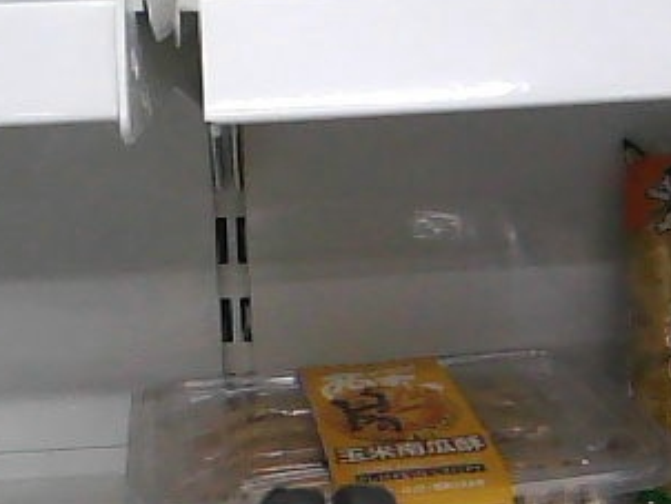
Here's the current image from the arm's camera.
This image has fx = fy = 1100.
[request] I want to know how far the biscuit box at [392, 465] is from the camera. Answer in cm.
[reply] The depth is 45.9cm.
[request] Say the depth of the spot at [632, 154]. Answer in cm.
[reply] Estimated at 61.9cm.
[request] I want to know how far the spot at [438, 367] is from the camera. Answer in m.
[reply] 0.568m from the camera.
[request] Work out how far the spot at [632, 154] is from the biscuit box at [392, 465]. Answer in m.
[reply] I'd say 0.258m.
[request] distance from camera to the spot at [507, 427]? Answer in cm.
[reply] 49.5cm, roughly.
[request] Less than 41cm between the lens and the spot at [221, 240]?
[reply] No
